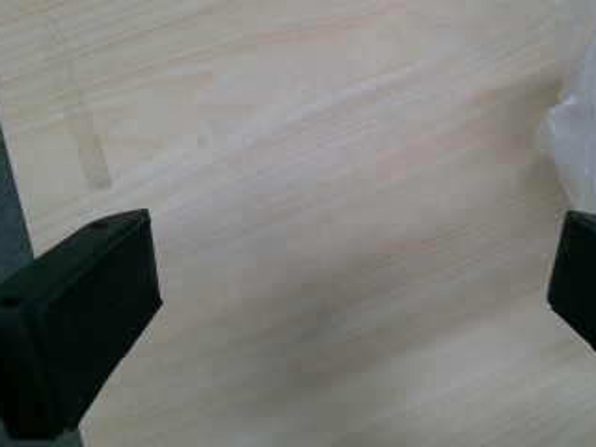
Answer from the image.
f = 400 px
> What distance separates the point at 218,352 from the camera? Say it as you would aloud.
Fifteen centimetres
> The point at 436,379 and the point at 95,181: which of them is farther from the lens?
The point at 95,181
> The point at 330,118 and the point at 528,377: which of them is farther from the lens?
The point at 330,118
